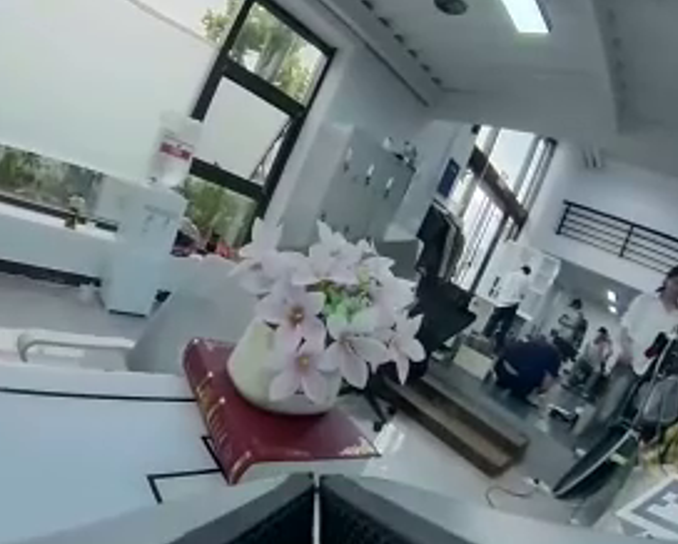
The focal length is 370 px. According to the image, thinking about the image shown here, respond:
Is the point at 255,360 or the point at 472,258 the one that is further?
the point at 472,258

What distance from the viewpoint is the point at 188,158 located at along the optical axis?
2.225 m

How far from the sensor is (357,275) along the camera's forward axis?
352mm

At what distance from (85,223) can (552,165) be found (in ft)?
22.583

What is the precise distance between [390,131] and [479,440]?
9.570ft

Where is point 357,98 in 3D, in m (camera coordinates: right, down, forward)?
(0.182, -1.585, 3.285)

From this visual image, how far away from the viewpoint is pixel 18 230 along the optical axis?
1956 mm

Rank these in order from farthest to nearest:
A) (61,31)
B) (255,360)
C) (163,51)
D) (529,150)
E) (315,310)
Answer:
(529,150), (163,51), (61,31), (255,360), (315,310)

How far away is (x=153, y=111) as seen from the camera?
8.328ft

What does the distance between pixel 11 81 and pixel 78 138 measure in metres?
0.612

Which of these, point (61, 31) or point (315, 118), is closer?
point (61, 31)

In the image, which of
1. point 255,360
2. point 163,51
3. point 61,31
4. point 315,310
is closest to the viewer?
point 315,310

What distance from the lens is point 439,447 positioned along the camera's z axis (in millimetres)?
2355

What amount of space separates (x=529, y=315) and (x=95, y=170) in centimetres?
590.5

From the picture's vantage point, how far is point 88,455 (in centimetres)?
24.8

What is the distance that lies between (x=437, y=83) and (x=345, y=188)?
1807 millimetres

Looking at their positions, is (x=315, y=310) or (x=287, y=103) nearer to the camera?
(x=315, y=310)

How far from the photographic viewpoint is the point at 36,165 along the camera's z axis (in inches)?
83.53

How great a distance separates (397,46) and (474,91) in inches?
36.38

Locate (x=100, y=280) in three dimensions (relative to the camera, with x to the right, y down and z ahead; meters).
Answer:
(-1.733, 0.050, 2.437)

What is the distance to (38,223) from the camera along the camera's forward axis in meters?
2.031

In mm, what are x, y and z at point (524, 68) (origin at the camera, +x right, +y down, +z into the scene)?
(1577, -1720, 2836)

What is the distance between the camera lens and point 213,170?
10.015 feet
